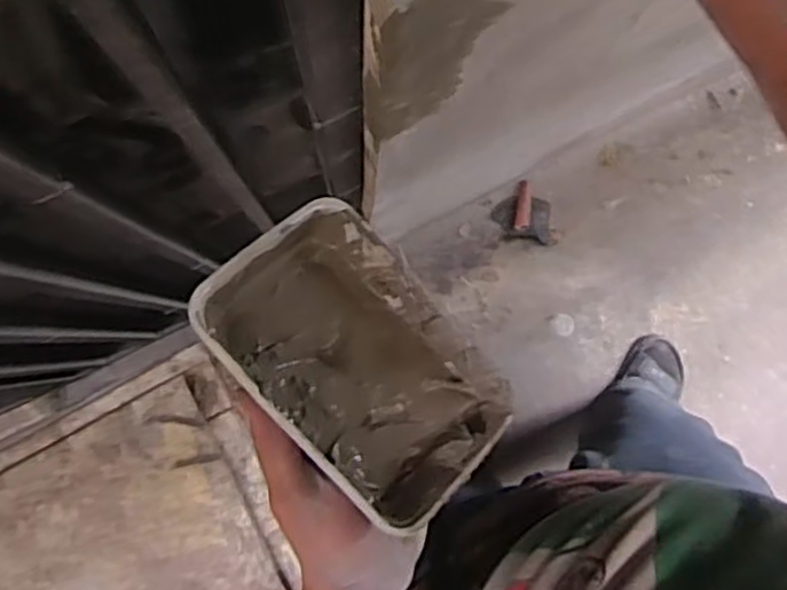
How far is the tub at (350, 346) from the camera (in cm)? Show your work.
Edge pixels: (241, 250), (470, 478)
Physical size ~ 19.1 cm
Size in pixels = sqrt((470 - 241)**2 + (478 - 250)**2) = 323 px
Focal length ~ 770 px
Depth = focal length * physical size / size in pixels = 770 * 19.1 / 323 = 45.5 cm
